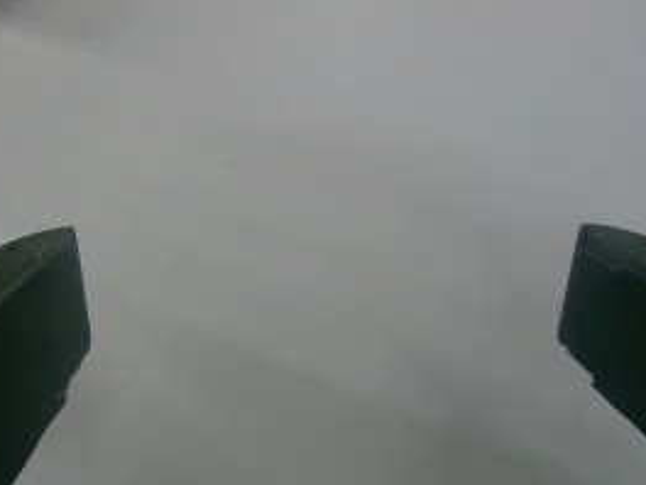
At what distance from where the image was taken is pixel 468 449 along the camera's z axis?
0.403ft

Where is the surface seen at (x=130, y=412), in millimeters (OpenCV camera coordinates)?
(-44, 39, 117)

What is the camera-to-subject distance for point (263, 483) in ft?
0.37

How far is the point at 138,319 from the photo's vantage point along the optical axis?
0.13 m

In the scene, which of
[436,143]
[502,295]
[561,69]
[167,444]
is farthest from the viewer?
[561,69]

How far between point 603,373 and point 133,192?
0.12 m

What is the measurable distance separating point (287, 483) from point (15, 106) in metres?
0.14

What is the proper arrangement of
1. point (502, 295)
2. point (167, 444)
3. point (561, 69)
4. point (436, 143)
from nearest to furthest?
point (167, 444)
point (502, 295)
point (436, 143)
point (561, 69)

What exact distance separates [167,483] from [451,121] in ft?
0.45

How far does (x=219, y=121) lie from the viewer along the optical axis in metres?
0.17

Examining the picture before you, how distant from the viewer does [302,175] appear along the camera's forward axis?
0.16 meters

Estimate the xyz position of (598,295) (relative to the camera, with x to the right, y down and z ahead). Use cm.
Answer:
(4.3, 0.8, 8.7)

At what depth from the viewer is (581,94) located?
0.19m

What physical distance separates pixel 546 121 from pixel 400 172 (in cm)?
5.8

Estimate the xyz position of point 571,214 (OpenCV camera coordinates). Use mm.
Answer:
(73, -8, 163)

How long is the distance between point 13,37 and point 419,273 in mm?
156

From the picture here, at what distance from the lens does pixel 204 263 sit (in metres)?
0.14

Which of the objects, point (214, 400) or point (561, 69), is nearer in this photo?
point (214, 400)

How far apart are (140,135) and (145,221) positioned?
0.03m

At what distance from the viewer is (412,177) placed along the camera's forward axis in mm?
163

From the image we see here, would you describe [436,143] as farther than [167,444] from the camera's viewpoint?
Yes

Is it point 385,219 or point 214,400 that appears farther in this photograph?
point 385,219

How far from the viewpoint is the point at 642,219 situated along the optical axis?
0.541ft
